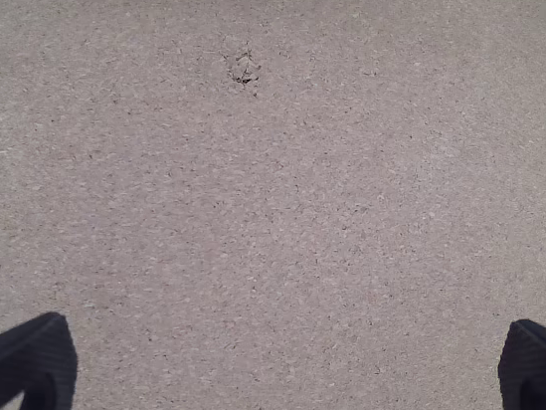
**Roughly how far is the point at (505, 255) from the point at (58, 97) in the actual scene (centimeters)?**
19.6 centimeters

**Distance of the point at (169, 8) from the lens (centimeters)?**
19.6 centimeters

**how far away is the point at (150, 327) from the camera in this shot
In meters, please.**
0.185 meters

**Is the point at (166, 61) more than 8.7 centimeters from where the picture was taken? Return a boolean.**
true

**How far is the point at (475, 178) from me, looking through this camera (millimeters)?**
223 millimeters

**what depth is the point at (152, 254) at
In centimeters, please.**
18.7 centimeters

